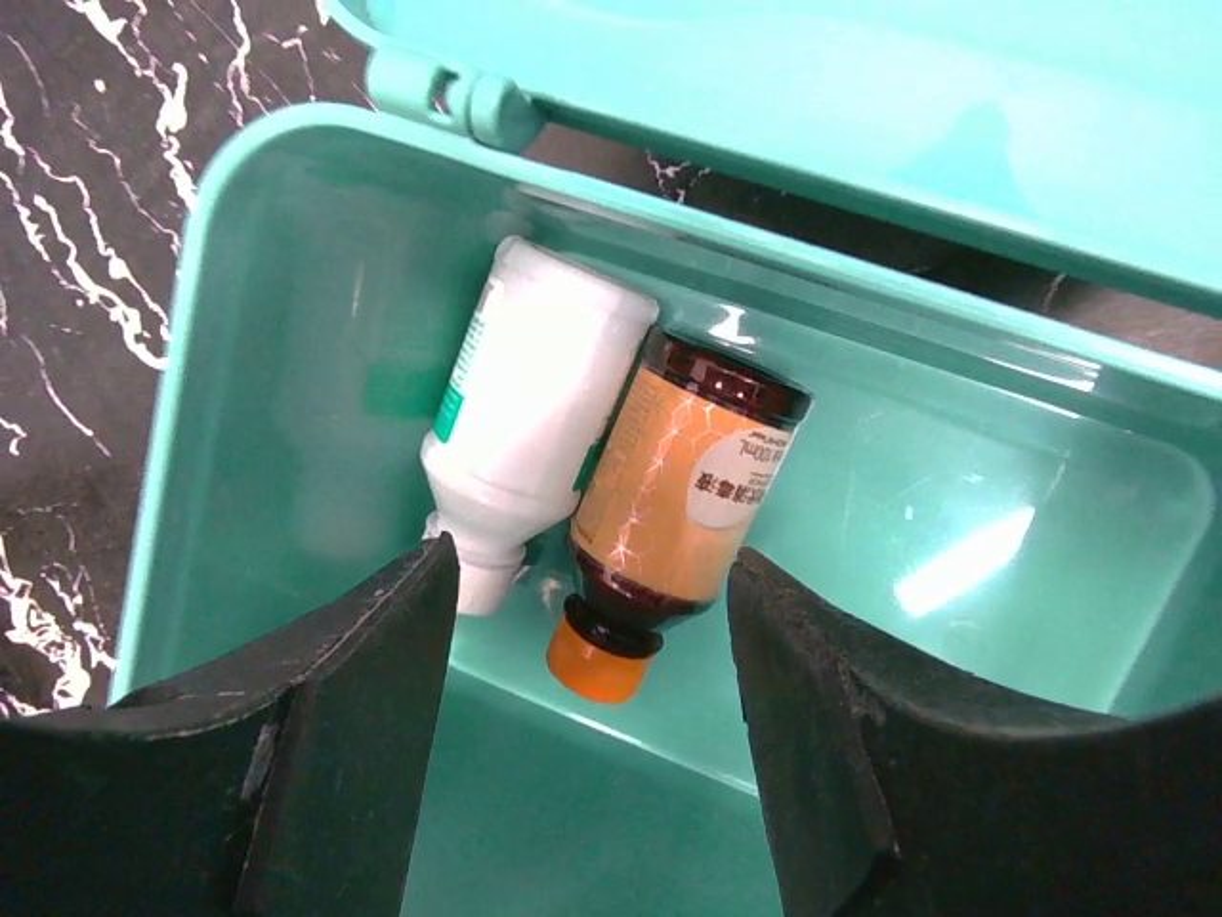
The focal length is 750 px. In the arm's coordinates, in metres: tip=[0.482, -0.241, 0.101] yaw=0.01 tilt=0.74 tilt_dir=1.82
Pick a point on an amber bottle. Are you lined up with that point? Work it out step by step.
Amber bottle: pixel (701, 434)
Going straight down, the gripper lands at: (622, 517)
Offset right in the picture ~ 0.019 m
Offset up in the picture ~ 0.022 m
Picture right, in the arm's axes = (cos(yaw), sin(yaw)) = (cos(0.01), sin(0.01)) = (1.000, 0.010)
Picture up, in the arm's axes = (-sin(yaw), cos(yaw)) = (-0.010, 1.000)
Move = offset right * picture right + offset up * picture up = 0.019 * (1.000, 0.010) + 0.022 * (-0.010, 1.000) = (0.019, 0.022) m
Goal = tip + move = (0.482, -0.241) + (0.019, 0.022) = (0.501, -0.219) m
Length of the move = sqrt(0.019**2 + 0.022**2) = 0.029 m
Lined up (within 0.02 m)? 0.029 >= 0.02, so no
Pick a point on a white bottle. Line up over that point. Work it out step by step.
White bottle: pixel (558, 329)
Going straight down, the gripper lands at: (622, 517)
Offset right in the picture ~ -0.016 m
Offset up in the picture ~ 0.046 m
Picture right, in the arm's axes = (cos(yaw), sin(yaw)) = (cos(0.01), sin(0.01)) = (1.000, 0.010)
Picture up, in the arm's axes = (-sin(yaw), cos(yaw)) = (-0.010, 1.000)
Move = offset right * picture right + offset up * picture up = -0.016 * (1.000, 0.010) + 0.046 * (-0.010, 1.000) = (-0.016, 0.046) m
Goal = tip + move = (0.482, -0.241) + (-0.016, 0.046) = (0.466, -0.195) m
Length of the move = sqrt((-0.016)**2 + 0.046**2) = 0.049 m
Lined up before the move (within 0.02 m)? 0.049 >= 0.02, so no
